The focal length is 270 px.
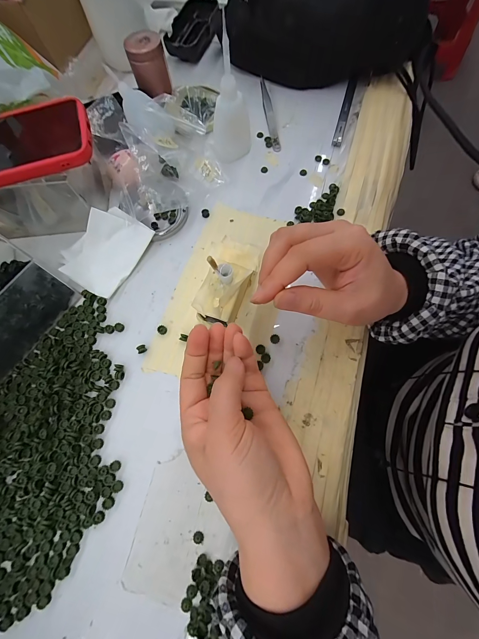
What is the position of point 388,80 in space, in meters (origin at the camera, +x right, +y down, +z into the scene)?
(0.197, -0.317, 0.359)

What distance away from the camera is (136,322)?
0.904 ft

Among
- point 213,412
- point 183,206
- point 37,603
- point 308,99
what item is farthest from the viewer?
point 308,99

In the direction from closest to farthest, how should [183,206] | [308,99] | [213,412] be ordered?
[213,412] → [183,206] → [308,99]

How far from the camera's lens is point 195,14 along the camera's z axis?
1.365ft

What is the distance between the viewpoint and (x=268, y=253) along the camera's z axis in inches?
7.44

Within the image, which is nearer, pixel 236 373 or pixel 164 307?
pixel 236 373

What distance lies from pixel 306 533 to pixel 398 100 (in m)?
0.477

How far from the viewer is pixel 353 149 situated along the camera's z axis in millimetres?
324

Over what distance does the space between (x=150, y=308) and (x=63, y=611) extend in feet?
0.814

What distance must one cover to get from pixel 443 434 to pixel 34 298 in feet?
1.249

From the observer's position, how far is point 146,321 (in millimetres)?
276

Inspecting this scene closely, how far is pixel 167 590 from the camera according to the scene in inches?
8.11

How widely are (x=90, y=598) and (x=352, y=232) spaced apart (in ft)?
1.090

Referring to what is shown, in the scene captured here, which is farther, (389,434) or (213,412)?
(389,434)

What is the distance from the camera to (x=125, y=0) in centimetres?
35.1

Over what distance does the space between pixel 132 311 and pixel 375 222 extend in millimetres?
278

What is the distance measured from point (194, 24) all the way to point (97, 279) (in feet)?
1.493

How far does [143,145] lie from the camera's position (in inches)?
11.12

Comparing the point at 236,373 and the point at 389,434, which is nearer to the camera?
the point at 236,373

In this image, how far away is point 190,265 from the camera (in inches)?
11.54

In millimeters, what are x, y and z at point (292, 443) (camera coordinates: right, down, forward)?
(35, 82, 180)

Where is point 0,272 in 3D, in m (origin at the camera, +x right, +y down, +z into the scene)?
(-0.243, -0.048, 0.276)
